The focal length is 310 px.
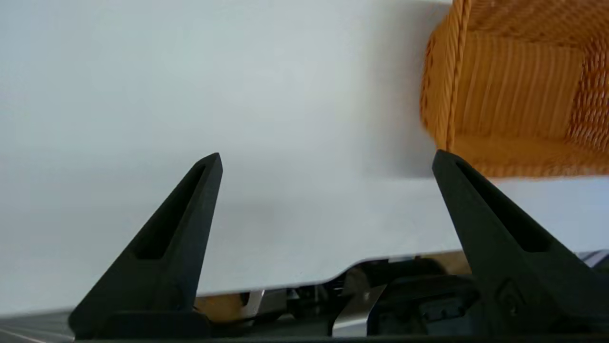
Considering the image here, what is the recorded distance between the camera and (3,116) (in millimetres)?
275

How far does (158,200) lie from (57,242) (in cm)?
10.5

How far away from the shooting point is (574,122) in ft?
1.305

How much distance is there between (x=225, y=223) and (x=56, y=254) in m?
0.169

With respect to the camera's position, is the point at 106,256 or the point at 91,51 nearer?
the point at 91,51

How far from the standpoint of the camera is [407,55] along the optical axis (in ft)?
1.162

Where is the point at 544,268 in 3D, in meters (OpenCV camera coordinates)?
(0.056, 0.022, 0.072)

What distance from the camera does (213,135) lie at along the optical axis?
321mm

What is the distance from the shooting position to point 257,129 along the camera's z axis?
13.01 inches

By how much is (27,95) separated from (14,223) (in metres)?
0.123

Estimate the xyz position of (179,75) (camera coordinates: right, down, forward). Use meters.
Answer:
(-0.128, -0.098, 0.302)

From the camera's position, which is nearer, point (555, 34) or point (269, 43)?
point (269, 43)

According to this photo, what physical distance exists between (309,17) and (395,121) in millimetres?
152

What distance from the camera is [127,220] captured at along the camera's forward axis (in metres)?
0.317

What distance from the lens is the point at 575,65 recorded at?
38.7 cm

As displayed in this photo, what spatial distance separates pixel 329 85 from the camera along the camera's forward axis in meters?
0.340

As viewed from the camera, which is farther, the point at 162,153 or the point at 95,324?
the point at 162,153

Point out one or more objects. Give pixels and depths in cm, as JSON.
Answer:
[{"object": "basket", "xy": [514, 95], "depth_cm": 38.3}]
